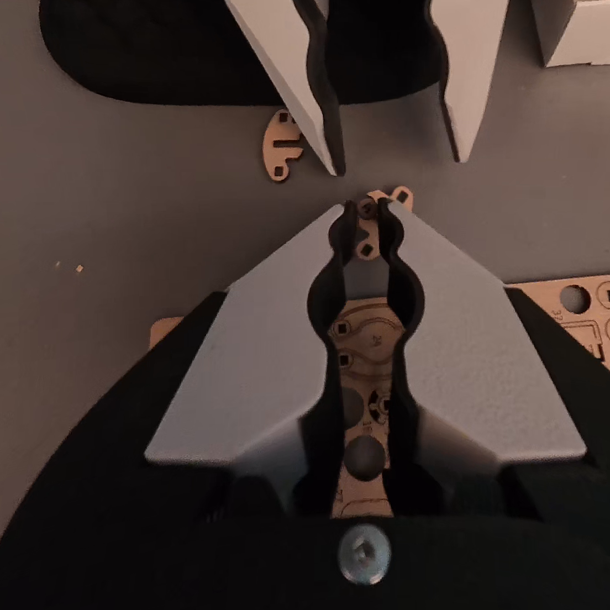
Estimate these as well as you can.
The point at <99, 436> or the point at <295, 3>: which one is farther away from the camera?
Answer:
I'd go with the point at <295, 3>.
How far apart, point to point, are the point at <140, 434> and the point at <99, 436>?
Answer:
It's about 6 mm.
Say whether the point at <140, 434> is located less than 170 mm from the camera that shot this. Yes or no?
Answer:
Yes.
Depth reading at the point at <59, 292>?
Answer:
It's about 181 mm away.
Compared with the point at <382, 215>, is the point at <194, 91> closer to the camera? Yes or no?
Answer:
No.
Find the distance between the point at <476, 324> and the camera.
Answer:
Approximately 84 mm.
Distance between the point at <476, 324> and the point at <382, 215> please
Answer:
Approximately 49 mm.
